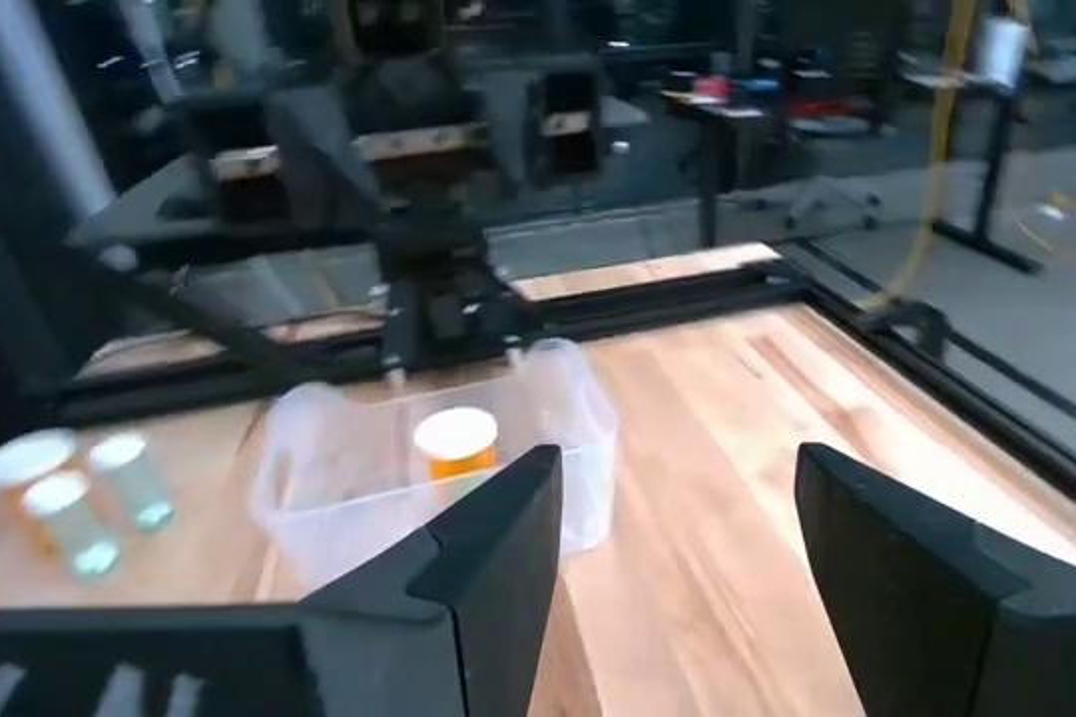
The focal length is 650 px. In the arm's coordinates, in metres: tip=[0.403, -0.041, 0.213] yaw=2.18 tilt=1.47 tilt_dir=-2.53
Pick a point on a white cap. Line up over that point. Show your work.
White cap: pixel (457, 431)
Where the gripper would land: below the picture
Gap right in the picture ≈ -0.121 m
Gap up in the picture ≈ 0.236 m
Picture right, in the arm's axes = (cos(yaw), sin(yaw)) = (cos(2.18), sin(2.18)) = (-0.572, 0.820)
Picture up, in the arm's axes = (-sin(yaw), cos(yaw)) = (-0.820, -0.572)
Move = gap right × picture right + gap up × picture up = -0.121 × (-0.572, 0.820) + 0.236 × (-0.820, -0.572) = (-0.124, -0.234) m
Target = tip + move = (0.403, -0.041) + (-0.124, -0.234) = (0.279, -0.275) m
Distance to move = √((-0.124)² + (-0.234)²) = 0.265 m
Lined up before the move (within 0.02 m)? 0.265 ≥ 0.02, so no
